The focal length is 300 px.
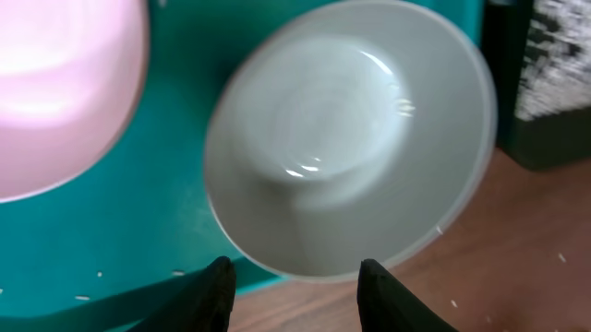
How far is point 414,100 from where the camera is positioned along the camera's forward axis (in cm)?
15.0

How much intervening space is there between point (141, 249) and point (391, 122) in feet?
0.516

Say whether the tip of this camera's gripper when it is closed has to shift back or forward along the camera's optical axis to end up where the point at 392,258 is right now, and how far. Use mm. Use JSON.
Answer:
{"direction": "forward", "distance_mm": 55}

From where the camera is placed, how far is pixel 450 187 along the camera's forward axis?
0.474 ft

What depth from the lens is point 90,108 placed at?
0.129 meters

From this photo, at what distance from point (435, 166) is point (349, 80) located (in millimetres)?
61

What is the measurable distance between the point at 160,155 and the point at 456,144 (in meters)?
0.144

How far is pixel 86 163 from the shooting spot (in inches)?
3.92

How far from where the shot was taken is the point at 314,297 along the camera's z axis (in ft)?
0.739

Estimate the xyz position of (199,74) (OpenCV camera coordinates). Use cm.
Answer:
(-4.5, -4.3, 13.7)

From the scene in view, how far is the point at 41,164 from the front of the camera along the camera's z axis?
110mm

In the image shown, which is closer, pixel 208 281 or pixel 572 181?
pixel 208 281

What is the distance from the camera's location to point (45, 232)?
15.5cm

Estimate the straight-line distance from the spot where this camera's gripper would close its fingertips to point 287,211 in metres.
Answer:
0.067

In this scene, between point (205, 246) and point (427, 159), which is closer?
point (427, 159)

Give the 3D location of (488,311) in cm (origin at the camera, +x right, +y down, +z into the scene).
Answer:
(18.5, 13.8, 28.4)

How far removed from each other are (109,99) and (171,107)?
0.025 metres

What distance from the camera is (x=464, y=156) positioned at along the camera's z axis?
13.9cm

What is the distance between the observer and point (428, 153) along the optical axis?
0.499ft

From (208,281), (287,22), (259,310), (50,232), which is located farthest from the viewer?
(259,310)

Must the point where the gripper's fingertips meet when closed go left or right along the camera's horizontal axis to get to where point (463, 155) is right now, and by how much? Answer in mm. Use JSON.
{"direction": "right", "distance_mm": 79}

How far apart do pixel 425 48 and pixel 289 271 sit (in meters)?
0.118

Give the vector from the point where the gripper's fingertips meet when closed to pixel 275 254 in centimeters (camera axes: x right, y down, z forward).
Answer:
(-0.9, 0.8, 4.6)

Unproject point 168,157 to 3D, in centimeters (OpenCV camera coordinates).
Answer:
(-6.4, -0.5, 15.1)

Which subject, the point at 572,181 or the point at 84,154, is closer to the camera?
the point at 84,154

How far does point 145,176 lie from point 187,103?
4.5 cm

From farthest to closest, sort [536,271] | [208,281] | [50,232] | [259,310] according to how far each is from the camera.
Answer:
[536,271], [259,310], [50,232], [208,281]
